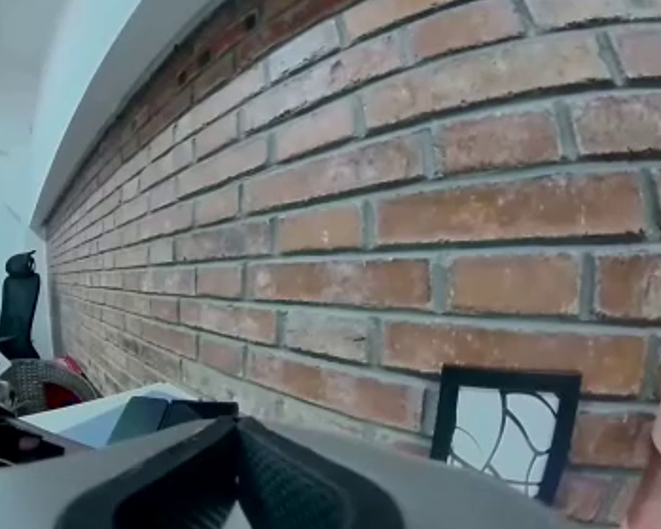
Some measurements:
ok so the spot at pixel 421,277 and the spot at pixel 127,55, which one is further away from the camera in this shot
=> The spot at pixel 127,55, it's more distant.
Nearer to camera: the spot at pixel 237,336, or the spot at pixel 404,306?
=> That would be the spot at pixel 404,306.
Between the spot at pixel 319,478 and the spot at pixel 410,338, which is at greater depth?
=> That would be the spot at pixel 410,338.
Taking 50 centimeters as the threshold, is the spot at pixel 468,247 beyond it from the camera? (Y/N)
=> N
Next, the distance between the spot at pixel 421,277 and the spot at pixel 319,478.
=> The distance is about 22.2 centimeters.
